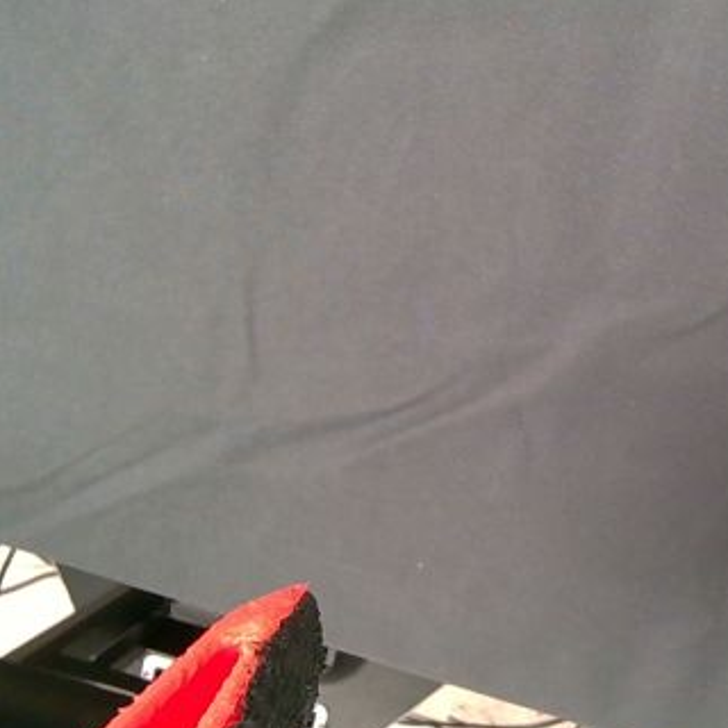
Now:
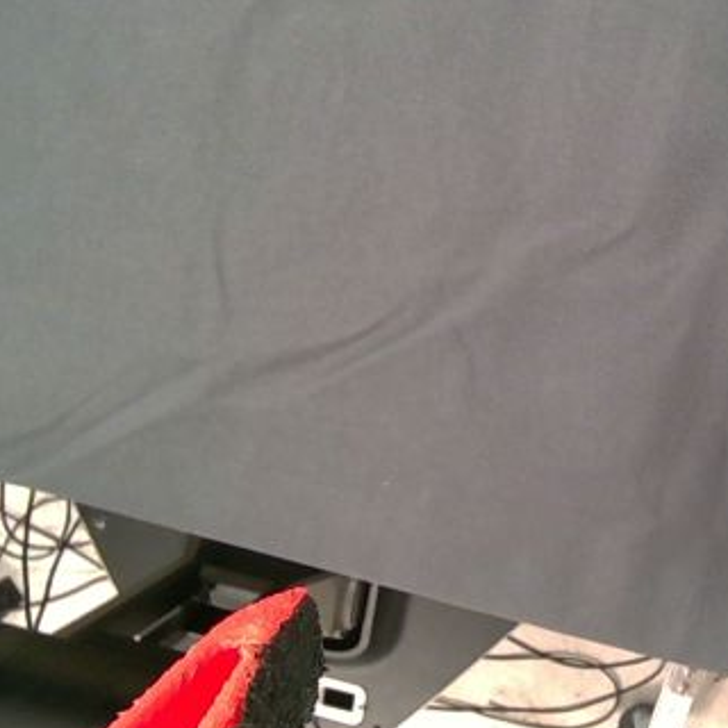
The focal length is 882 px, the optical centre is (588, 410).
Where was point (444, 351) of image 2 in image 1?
[499, 429]
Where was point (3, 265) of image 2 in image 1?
out of view
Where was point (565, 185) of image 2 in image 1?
[652, 260]
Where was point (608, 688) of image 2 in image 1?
hidden
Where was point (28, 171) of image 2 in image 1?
[36, 202]
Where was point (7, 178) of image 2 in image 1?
[11, 208]
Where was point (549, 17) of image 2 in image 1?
[653, 75]
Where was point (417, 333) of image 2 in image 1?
[470, 408]
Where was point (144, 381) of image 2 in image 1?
[153, 440]
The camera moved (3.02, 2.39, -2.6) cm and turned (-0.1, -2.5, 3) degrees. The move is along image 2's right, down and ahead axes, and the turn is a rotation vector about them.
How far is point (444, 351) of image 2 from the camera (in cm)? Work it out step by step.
Match in image 1: (499, 429)
Lens distortion: small
Corrected for the turn = (499, 429) rotated by (0.1, 2.5, -3) degrees = (539, 431)
Disparity in x = 539 - 444 = 95 px
Pixels from centre = 539 - 588 = -49 px
Depth = (focal length * move right - pixels from centre * move ahead) / disparity = (882 * 3.02 - (-49) * (-2.6)) / 95 = (2663.64 - 127.4) / 95 = 2536.24 / 95 = 26.7 cm
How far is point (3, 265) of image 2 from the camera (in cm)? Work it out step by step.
Match in image 1: out of view, so can't triangulate
Depth by eye ≈ 26.9 cm
